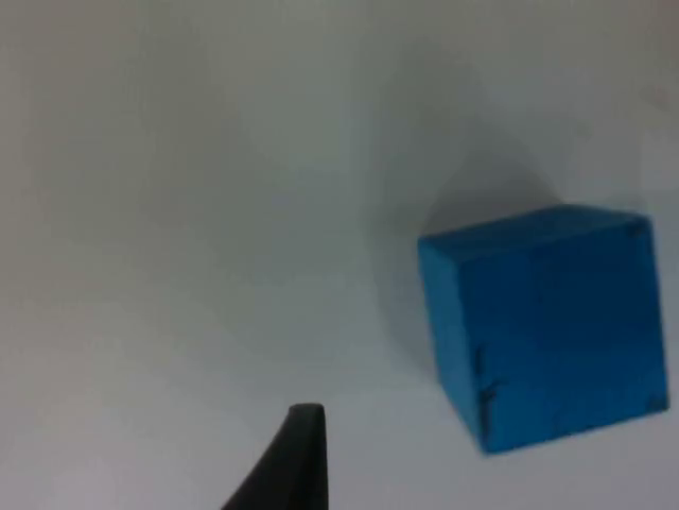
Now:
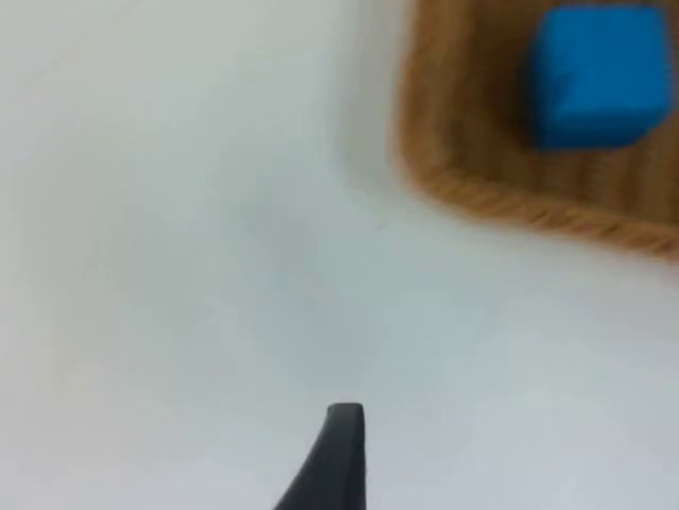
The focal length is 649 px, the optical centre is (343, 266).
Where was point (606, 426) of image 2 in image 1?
out of view
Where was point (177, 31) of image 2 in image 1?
out of view
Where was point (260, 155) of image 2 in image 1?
out of view
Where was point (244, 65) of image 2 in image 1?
out of view
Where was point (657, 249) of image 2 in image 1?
out of view
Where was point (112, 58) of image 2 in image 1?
out of view
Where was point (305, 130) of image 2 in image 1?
out of view
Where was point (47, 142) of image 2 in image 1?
out of view
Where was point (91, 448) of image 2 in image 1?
out of view
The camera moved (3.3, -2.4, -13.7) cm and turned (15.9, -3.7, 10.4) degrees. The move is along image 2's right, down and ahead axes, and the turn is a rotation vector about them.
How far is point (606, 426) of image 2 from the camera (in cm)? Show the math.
In image 1: out of view, so can't triangulate
Estimated depth ≈ 33.4 cm
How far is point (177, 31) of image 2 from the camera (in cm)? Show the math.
In image 1: out of view, so can't triangulate
Estimated depth ≈ 36.6 cm
